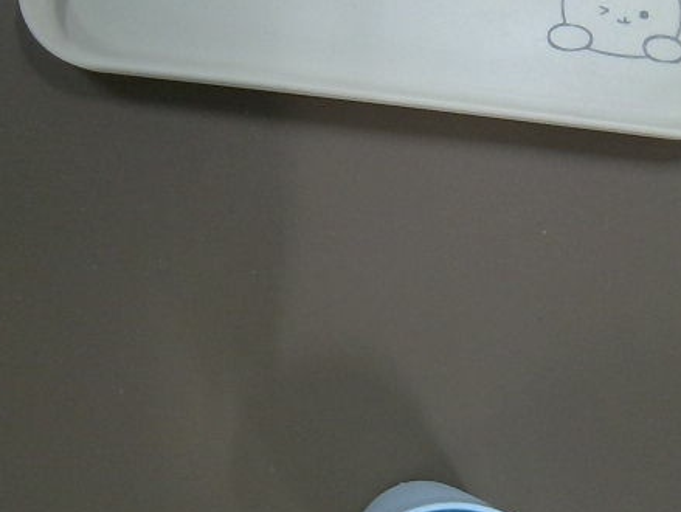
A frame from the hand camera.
Distance (the surface at (546, 241), the surface at (663, 179)) = 0.06 m
the surface at (199, 428) camera depth = 0.29 m
the surface at (546, 241) range from camera = 0.29 m
camera depth of the surface at (411, 432) = 0.29 m
estimated depth of the surface at (535, 137) = 0.30 m
